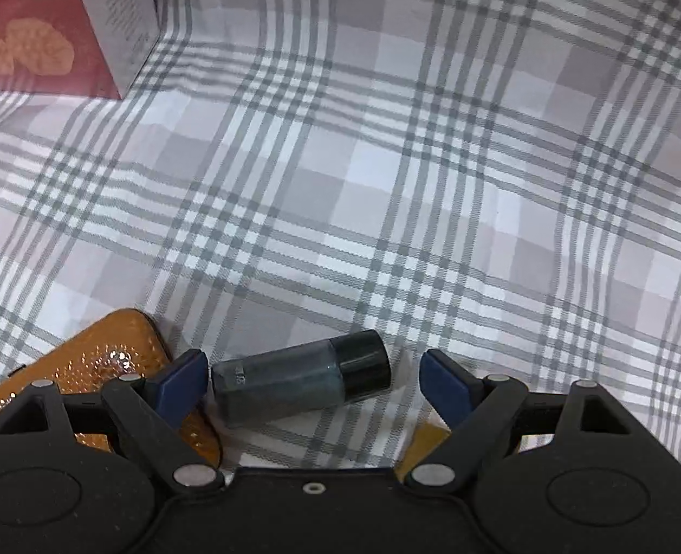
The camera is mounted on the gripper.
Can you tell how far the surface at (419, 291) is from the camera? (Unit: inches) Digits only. 7.4
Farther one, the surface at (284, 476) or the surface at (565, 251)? surface at (565, 251)
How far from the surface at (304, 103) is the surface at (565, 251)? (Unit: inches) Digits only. 6.5
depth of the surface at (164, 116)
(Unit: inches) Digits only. 7.7
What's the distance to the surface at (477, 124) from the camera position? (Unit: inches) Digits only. 8.0
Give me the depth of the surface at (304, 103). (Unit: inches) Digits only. 8.1
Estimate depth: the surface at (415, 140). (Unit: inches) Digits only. 8.1
